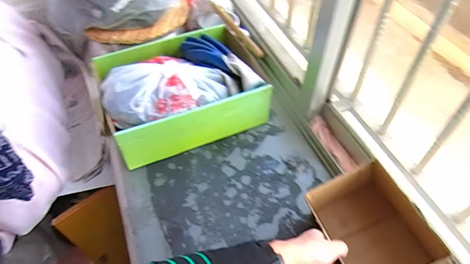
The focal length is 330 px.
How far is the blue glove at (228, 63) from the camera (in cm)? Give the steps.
Opposite edges: (184, 40), (265, 85)
True size ~ 20.5 cm
Size in pixels = sqrt((265 - 184)**2 + (85 - 40)**2) = 93 px
Distance = focal length * true size / size in pixels = 330 * 20.5 / 93 = 72.7 cm
